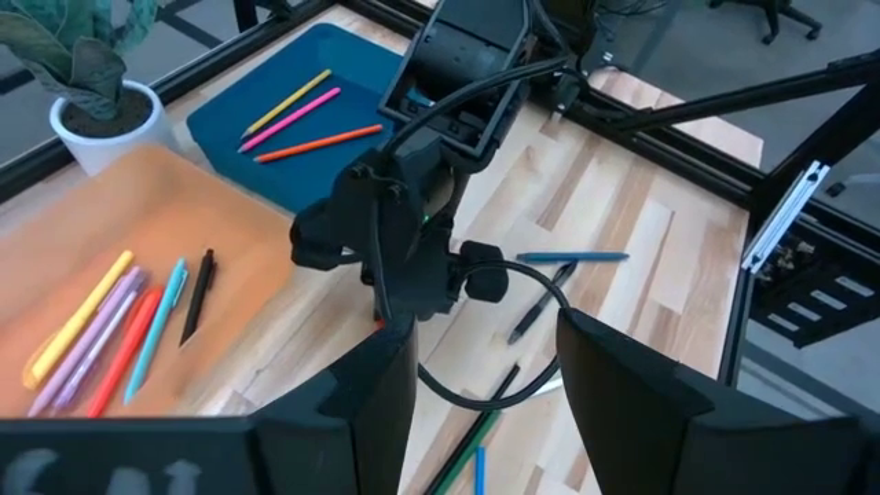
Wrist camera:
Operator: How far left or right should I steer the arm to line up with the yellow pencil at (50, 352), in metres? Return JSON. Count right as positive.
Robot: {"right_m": -0.343}
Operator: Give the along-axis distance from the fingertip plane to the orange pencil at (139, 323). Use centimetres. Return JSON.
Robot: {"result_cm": 25.3}
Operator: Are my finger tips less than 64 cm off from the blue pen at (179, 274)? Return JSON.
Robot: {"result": true}
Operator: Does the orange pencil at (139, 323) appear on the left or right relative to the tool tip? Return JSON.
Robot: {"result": "left"}
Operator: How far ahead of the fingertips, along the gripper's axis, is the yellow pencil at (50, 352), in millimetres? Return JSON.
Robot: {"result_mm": 222}
